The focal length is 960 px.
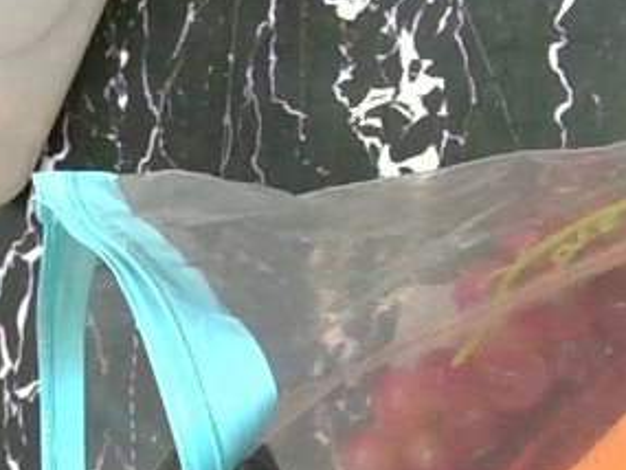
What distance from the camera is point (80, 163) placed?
504mm

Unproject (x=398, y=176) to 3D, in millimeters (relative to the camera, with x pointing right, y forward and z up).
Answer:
(34, 396, 23)

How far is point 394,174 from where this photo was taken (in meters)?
0.404

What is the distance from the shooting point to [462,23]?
1.307 ft

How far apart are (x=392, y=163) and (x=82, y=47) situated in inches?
7.41

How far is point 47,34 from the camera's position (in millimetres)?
470

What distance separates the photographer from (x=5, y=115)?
47.5 cm

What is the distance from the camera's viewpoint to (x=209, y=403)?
128 mm

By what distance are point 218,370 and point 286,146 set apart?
0.310 meters

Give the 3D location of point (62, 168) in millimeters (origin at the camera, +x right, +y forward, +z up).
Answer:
(-134, 509, 35)

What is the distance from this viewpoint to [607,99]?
362 millimetres

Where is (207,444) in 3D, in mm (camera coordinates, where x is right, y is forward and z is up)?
(-14, 126, -28)

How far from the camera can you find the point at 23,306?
51.6 centimetres

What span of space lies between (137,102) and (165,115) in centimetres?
2.2

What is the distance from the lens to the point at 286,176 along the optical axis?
43.3cm
